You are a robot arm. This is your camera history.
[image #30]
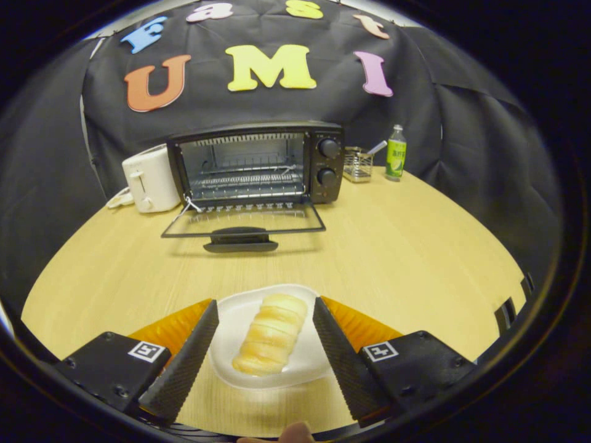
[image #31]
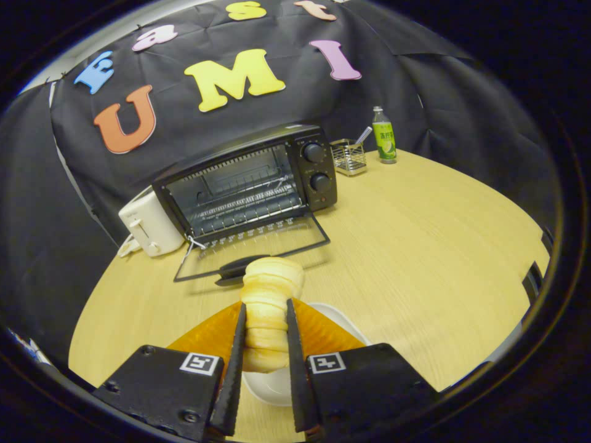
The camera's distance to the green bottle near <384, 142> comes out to 0.49 m.
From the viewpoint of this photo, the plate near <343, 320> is 0.19 m away.
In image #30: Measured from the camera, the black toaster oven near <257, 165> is 0.52 m away.
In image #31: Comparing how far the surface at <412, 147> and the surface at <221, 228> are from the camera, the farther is the surface at <412, 147>.
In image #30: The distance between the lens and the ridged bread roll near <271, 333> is 0.13 m.
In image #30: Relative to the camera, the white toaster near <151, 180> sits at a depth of 0.33 m.
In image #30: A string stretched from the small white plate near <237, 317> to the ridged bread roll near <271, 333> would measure 0.07 m.
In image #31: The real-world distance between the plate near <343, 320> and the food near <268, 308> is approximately 0.11 m.
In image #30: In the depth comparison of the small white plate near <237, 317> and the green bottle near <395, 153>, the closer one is the small white plate.
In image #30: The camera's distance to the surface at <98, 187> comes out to 0.57 m.
